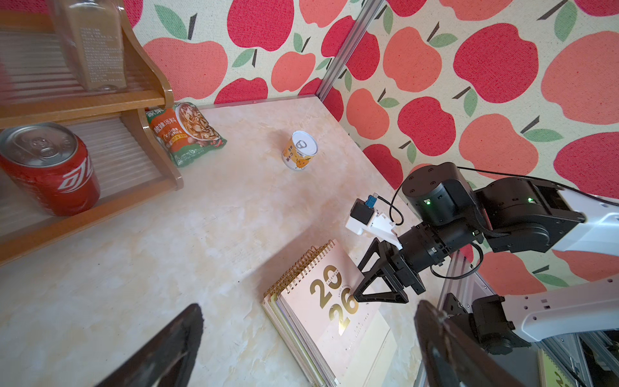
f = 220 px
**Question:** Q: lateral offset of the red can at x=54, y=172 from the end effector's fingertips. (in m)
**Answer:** left by 0.258

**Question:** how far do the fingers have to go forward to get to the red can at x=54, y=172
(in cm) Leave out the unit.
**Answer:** 14.4

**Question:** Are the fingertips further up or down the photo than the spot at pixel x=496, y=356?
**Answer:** up

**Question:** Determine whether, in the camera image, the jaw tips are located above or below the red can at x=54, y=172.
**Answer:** below

